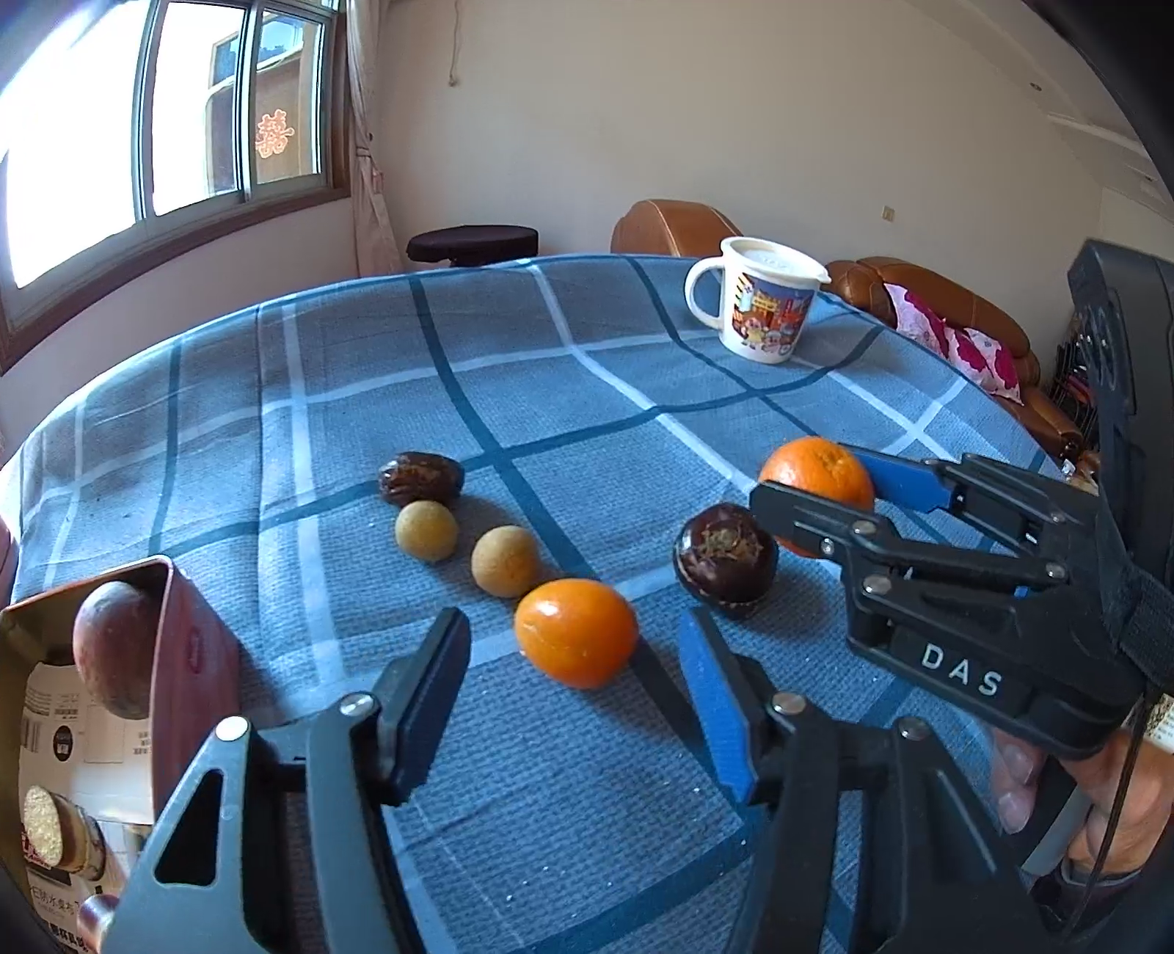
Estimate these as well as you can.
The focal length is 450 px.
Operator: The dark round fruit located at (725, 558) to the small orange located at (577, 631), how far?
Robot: 66 millimetres
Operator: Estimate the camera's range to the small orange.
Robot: 131 millimetres
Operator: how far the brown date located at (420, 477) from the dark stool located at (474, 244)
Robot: 1840 millimetres
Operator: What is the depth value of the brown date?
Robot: 178 millimetres
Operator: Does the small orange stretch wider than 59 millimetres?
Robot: No
